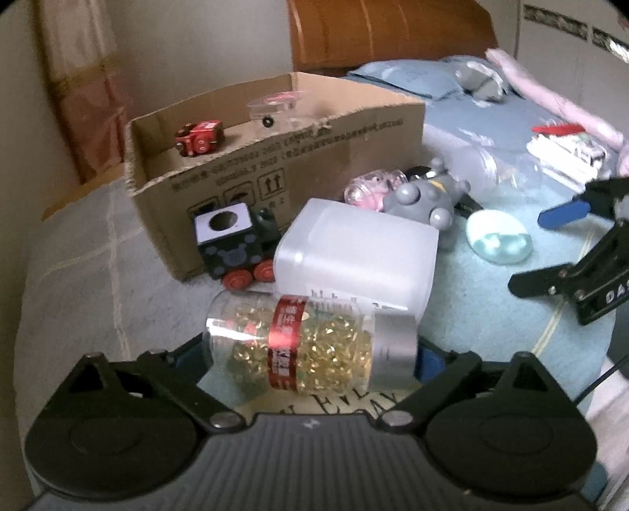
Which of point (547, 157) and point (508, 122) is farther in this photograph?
point (508, 122)

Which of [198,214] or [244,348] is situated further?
[198,214]

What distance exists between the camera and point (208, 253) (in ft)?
0.513

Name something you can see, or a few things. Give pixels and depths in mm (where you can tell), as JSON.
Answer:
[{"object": "red band", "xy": [285, 343]}, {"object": "frosted white plastic container", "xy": [358, 252], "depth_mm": 151}, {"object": "brown cardboard box", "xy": [275, 157], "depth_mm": 177}]

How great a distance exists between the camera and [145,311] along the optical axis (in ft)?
0.581

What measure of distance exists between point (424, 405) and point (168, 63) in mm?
1265

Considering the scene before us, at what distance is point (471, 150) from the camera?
0.705 ft

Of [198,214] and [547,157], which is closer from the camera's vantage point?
[198,214]

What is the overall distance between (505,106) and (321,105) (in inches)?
40.51

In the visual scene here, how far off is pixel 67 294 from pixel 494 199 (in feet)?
1.332

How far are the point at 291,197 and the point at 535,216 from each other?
23.9 cm

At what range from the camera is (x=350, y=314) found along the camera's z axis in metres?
0.123

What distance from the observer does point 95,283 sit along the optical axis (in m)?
0.194

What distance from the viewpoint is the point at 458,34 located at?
119.9cm

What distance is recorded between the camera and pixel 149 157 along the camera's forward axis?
324 mm

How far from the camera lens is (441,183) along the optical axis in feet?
0.656

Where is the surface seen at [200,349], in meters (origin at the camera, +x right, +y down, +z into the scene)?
(-0.047, 0.036, 0.114)

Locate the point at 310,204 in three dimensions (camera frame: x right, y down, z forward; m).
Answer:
(-0.001, -0.036, 0.176)
